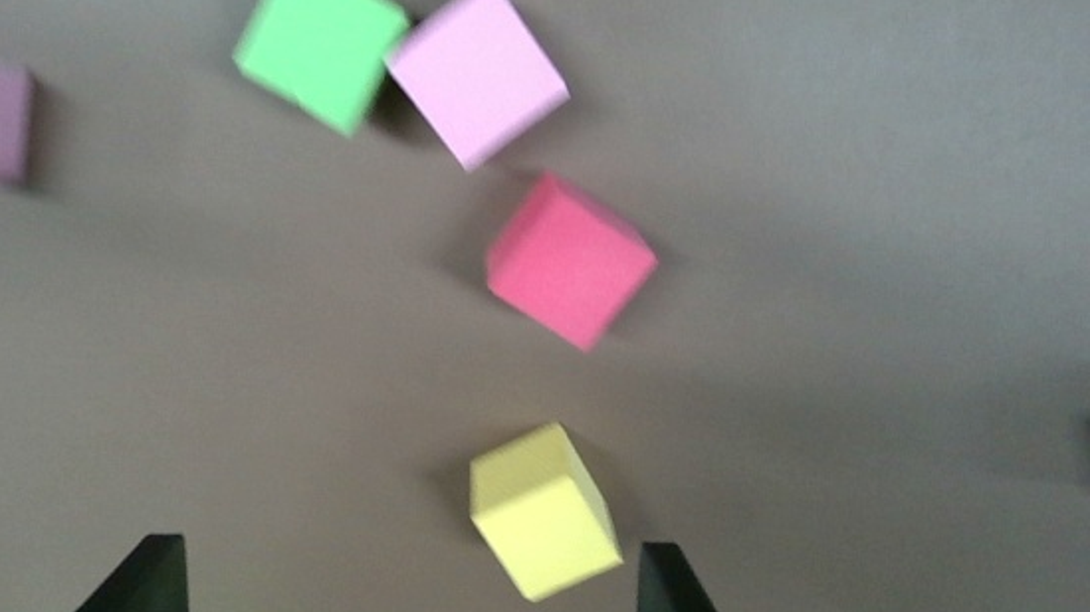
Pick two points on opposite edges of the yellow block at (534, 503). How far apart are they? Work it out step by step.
Physical size ≈ 8.8 cm
Edges: (506, 445), (574, 585)
Size in the image = √((574 − 506)² + (585 − 445)²) = 156 px
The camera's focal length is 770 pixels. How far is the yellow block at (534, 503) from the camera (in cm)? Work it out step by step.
Depth = focal length × physical size / size in the image = 770 × 8.8 / 156 = 43.4 cm
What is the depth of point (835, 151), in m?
0.416
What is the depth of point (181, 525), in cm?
49.7
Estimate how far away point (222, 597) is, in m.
0.513
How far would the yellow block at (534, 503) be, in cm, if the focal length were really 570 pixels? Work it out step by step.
Depth = focal length × physical size / size in the image = 570 × 8.8 / 156 = 32.2 cm
